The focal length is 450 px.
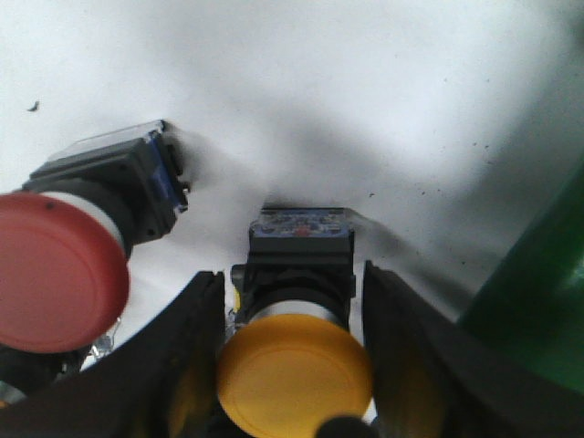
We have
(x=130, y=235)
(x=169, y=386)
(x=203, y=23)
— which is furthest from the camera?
(x=203, y=23)

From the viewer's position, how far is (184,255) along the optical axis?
0.179m

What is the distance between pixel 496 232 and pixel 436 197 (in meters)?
0.030

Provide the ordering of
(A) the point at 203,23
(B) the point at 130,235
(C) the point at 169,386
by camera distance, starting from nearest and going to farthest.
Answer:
(C) the point at 169,386 < (B) the point at 130,235 < (A) the point at 203,23

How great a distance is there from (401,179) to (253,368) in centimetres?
9.5

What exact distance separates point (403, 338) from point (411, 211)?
8.8 centimetres

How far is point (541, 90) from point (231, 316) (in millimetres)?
146

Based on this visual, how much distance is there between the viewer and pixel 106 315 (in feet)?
0.322

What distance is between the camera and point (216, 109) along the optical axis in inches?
6.21

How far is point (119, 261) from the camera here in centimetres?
9.7

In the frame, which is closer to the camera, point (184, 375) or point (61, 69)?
point (184, 375)

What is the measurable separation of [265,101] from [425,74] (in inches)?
2.22

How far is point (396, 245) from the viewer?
18.0cm

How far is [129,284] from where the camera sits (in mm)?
101

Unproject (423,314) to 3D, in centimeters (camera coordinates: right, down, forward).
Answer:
(2.7, 2.4, 9.4)

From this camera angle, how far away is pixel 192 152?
16.3cm

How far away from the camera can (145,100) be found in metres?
0.156

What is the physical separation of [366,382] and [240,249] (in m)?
0.086

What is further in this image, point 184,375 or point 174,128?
point 174,128

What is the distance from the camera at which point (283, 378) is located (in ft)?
0.338

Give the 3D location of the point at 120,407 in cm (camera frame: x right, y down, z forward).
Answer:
(-2.4, 2.9, 6.2)

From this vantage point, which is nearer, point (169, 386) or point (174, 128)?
point (169, 386)

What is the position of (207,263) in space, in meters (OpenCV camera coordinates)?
(-0.034, 0.026, 0.181)
